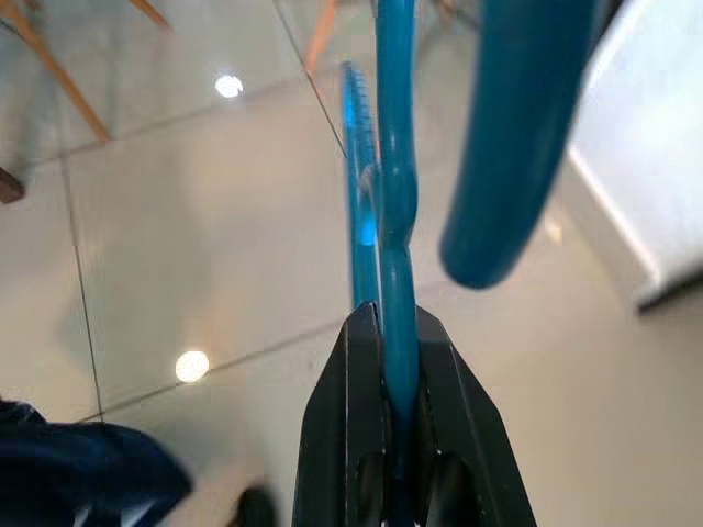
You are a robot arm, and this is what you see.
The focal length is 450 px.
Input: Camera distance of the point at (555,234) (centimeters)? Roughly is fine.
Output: 89 centimeters.
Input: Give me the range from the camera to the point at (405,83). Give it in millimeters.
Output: 82 millimeters.
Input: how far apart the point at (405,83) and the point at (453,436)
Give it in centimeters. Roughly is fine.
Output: 6 centimeters.
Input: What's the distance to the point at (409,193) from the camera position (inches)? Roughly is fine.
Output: 3 inches.
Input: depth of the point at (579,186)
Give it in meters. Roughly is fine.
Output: 0.84 meters.
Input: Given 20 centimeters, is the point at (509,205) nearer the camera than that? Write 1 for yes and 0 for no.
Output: 1
